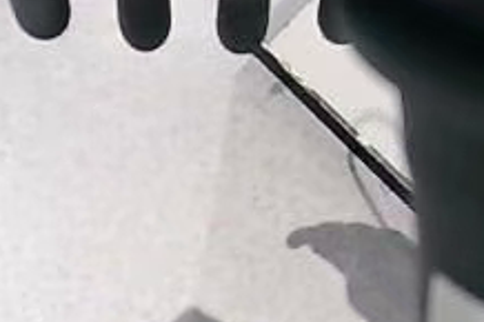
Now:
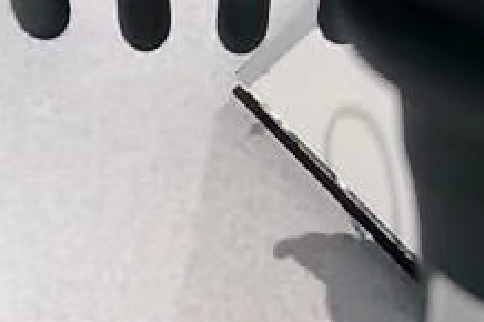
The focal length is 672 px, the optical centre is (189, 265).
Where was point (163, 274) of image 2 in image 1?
[186, 235]
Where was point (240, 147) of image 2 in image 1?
[260, 108]
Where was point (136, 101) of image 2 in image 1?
[155, 62]
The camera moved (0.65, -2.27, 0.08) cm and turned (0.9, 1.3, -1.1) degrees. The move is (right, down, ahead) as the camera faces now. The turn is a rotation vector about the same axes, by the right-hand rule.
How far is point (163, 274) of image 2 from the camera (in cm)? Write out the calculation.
Match in image 1: (186, 235)
Lens distortion: small
Corrected for the turn = (186, 235) rotated by (-0.9, -1.3, 1.1) degrees = (171, 245)
Disparity in y = 245 - 274 = -29 px
Pixels from centre = 245 - 265 = -20 px
Depth = (focal length · move down - pixels from centre · move ahead) / disparity = (672 · (-2.27) - (-20) · 0.08) / (-29) = (-1525.44 - (-1.6)) / (-29) = -1523.84 / (-29) = 52.5 cm
